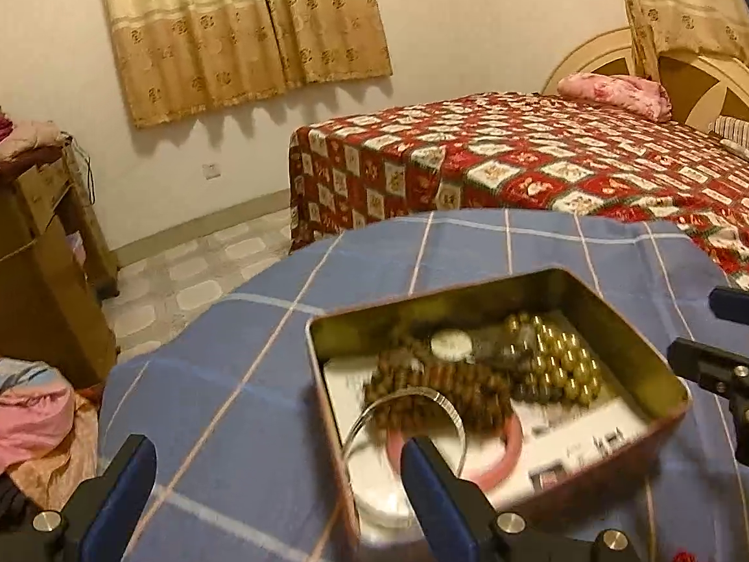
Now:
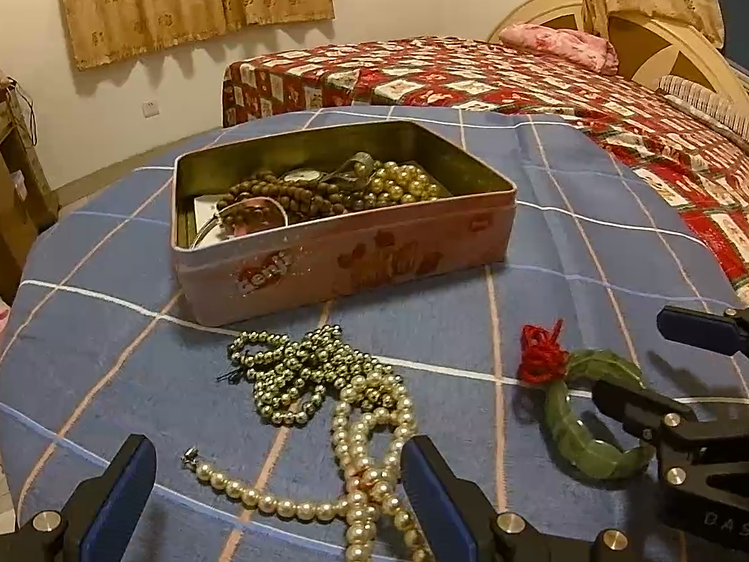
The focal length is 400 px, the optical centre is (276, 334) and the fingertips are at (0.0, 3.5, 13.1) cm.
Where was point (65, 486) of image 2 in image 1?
out of view
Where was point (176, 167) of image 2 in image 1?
[309, 335]
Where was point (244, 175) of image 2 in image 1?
[383, 339]
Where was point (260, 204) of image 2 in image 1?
[417, 400]
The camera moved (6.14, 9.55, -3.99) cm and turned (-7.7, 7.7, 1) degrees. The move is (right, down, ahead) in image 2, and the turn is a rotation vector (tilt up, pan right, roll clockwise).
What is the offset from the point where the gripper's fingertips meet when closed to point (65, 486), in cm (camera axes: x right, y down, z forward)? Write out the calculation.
Same point in image 1: out of view, so can't triangulate
Depth ≈ 13.9 cm
Right of the camera ≈ -8.7 cm
Down from the camera ≈ 6.2 cm
Offset = (right, down, depth) - fingertips = (-8.7, 6.2, 13.9) - (0.0, 3.5, 13.1) = (-8.7, 2.7, 0.8) cm
Would closing now pinch that exact spot? no
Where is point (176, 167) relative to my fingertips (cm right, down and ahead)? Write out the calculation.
Same point in image 1: (309, 335)
Lens distortion: too large to triangulate
Depth ≈ 26.4 cm
Right of the camera ≈ -7.2 cm
Down from the camera ≈ -12.0 cm
Offset = (right, down, depth) - fingertips = (-7.2, -12.0, 26.4) - (0.0, 3.5, 13.1) = (-7.2, -15.5, 13.3) cm
Would closing now pinch that exact spot? no
